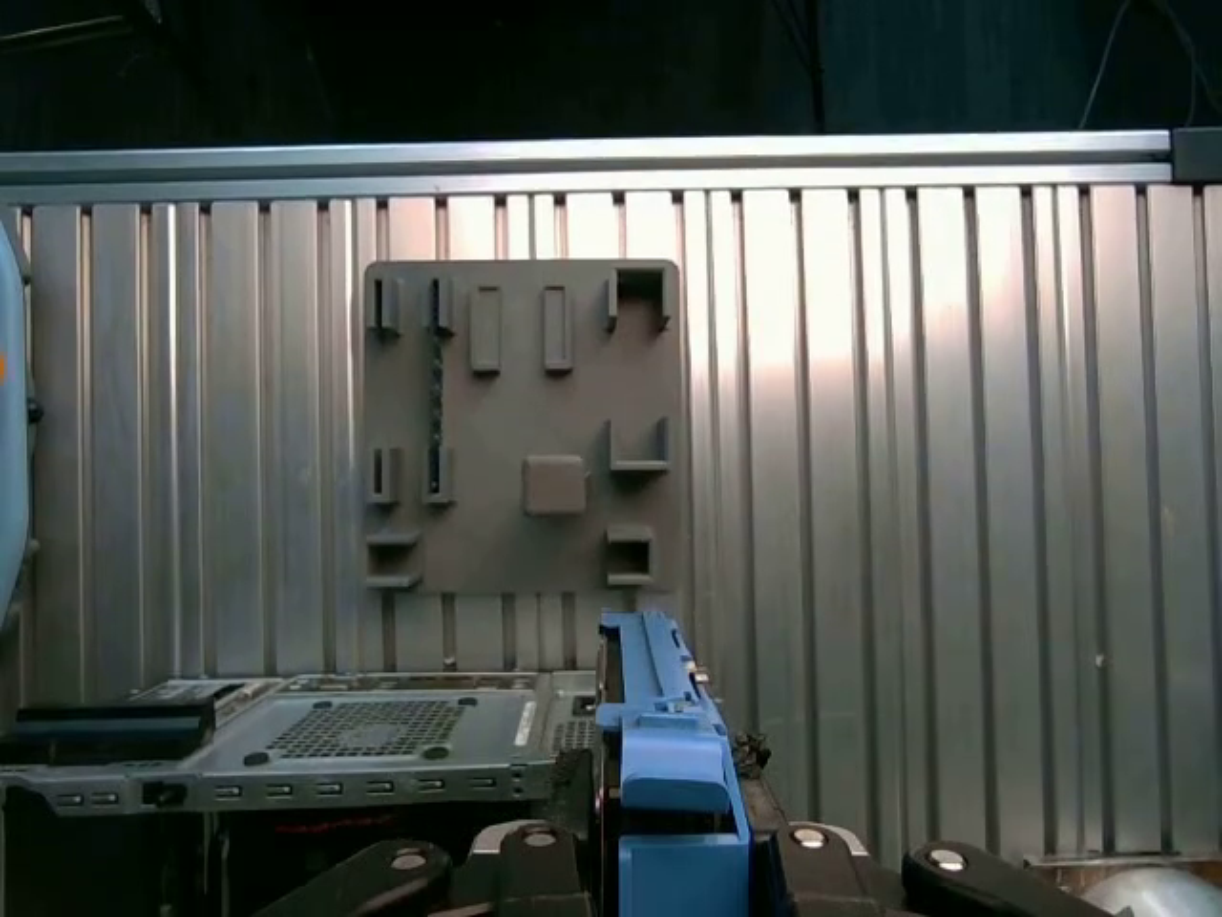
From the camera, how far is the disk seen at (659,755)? 12.3 centimeters
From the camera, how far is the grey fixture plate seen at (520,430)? 49.2 centimeters
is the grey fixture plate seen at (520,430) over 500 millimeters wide nope
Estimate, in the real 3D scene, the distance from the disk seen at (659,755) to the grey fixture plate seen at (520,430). 38.1 centimeters
